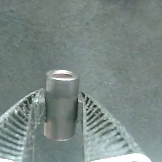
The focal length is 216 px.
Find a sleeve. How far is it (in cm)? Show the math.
Location: (61, 110)
Opposite edges: (45, 104), (77, 106)
Span in pixels = √((77 − 45)² + (106 − 104)²) = 32 px
Actual span ≈ 1.8 cm
Distance from the camera = focal length × actual span ÷ span in pixels = 216 × 1.8 ÷ 32 = 12.2 cm
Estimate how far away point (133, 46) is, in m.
0.240
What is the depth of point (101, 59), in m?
0.243
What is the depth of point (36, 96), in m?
0.124
